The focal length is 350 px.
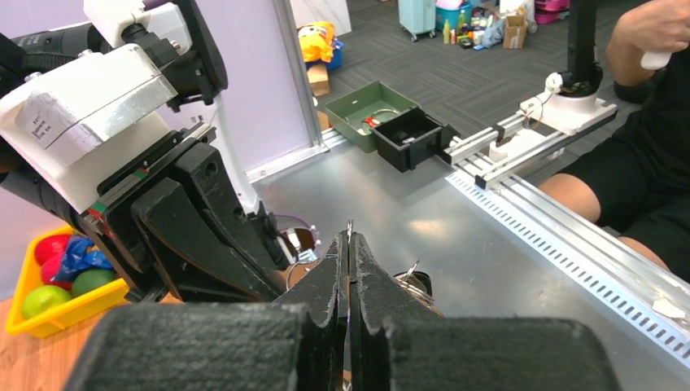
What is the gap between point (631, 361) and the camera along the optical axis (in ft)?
1.573

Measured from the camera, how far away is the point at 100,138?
0.115 meters

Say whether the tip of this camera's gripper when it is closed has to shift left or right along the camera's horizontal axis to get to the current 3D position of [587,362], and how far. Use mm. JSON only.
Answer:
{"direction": "right", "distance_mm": 23}

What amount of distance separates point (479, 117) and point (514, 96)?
38.4cm

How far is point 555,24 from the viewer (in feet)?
11.008

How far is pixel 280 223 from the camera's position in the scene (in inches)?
30.20

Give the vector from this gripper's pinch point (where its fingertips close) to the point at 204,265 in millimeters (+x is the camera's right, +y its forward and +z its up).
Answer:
(-74, 30, -17)

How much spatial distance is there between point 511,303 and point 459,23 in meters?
3.508

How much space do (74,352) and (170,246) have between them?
25.61 inches

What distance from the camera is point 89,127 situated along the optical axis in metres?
0.113

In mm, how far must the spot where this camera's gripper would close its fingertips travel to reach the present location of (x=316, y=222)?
612

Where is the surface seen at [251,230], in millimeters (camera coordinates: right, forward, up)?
(-58, 207, -19)

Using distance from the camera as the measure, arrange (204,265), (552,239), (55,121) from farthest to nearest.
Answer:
(552,239), (204,265), (55,121)

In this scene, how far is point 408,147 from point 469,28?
321.8 cm

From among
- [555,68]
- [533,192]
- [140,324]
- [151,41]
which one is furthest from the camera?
[555,68]

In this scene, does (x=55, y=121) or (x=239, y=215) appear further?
(x=239, y=215)

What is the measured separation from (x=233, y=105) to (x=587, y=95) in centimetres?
80.7

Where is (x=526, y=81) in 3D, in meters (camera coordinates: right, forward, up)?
(1.336, 2.672, 0.900)

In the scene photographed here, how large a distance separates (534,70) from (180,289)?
318.1 centimetres

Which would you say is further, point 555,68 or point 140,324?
point 555,68

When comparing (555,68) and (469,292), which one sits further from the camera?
(555,68)

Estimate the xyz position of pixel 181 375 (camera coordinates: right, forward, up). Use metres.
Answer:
(-0.015, 0.030, -0.015)

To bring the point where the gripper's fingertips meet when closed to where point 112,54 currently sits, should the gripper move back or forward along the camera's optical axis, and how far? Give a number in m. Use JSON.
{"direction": "back", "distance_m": 0.027}

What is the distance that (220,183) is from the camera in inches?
7.40

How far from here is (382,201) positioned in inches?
30.41

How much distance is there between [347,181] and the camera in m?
0.838

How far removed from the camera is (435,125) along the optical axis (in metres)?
0.865
